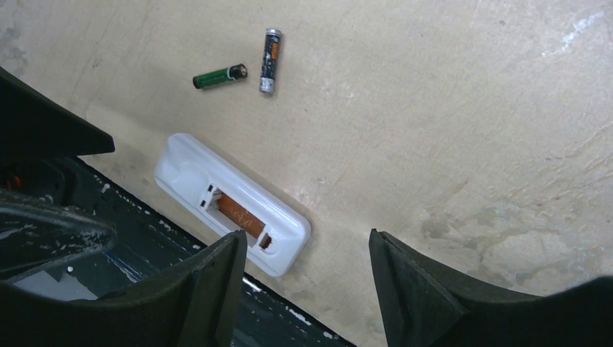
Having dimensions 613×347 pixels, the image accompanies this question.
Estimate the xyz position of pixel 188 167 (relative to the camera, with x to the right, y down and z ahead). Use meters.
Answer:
(-0.091, -0.008, 0.231)

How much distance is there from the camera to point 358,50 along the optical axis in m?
0.200

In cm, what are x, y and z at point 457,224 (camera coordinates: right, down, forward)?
(8.9, 2.9, 19.2)

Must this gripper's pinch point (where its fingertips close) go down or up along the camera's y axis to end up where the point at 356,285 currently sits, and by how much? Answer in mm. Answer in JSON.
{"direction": "down", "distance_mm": 49}

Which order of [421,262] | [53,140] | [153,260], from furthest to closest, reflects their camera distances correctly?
[153,260] > [53,140] > [421,262]

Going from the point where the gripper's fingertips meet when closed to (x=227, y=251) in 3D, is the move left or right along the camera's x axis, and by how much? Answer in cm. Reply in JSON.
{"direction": "left", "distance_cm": 2.9}

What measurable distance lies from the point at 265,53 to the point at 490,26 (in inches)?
5.37

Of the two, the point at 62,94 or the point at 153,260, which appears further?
the point at 62,94

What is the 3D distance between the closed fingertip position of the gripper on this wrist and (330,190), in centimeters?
7.2

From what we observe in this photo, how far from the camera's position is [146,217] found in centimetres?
27.5

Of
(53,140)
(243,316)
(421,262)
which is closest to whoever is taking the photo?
(421,262)

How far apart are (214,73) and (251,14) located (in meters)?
0.049

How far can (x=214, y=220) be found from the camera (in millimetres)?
227

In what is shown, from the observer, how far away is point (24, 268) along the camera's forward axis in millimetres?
133

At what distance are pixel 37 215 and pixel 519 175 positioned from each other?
0.236 meters

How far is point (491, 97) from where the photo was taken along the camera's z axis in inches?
6.99

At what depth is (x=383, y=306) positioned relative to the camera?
12.5cm

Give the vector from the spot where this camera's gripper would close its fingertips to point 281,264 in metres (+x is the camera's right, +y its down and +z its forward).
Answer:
(-0.019, 0.033, 0.067)

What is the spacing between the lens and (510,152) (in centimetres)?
17.8

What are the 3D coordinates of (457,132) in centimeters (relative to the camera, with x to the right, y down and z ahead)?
(8.6, -2.7, 18.6)

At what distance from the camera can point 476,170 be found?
185mm

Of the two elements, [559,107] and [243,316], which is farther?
[243,316]

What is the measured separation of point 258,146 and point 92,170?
182 millimetres

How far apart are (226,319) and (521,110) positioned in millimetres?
183

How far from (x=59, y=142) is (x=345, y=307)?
0.723 feet

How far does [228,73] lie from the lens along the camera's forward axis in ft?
0.731

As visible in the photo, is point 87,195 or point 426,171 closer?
point 426,171
